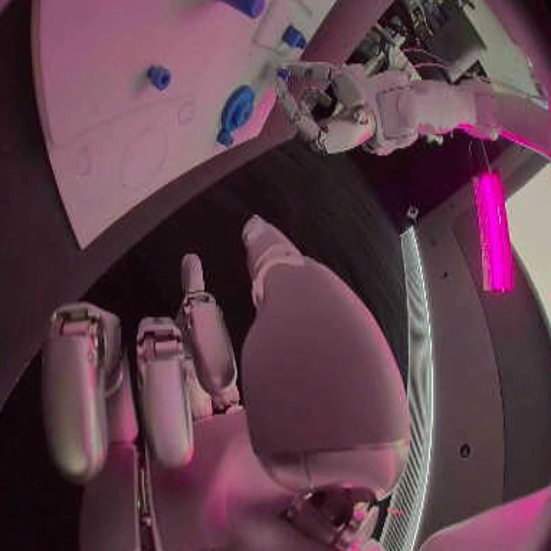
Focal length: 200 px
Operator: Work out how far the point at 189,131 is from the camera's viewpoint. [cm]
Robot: 19.8 centimetres.
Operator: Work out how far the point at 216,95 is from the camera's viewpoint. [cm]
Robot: 19.3 centimetres.
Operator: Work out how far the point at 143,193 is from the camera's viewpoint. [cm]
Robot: 19.2 centimetres.
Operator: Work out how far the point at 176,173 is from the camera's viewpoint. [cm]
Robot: 23.2 centimetres.
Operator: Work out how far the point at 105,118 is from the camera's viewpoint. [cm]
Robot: 9.2 centimetres.
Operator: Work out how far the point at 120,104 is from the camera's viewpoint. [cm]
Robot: 9.6 centimetres.
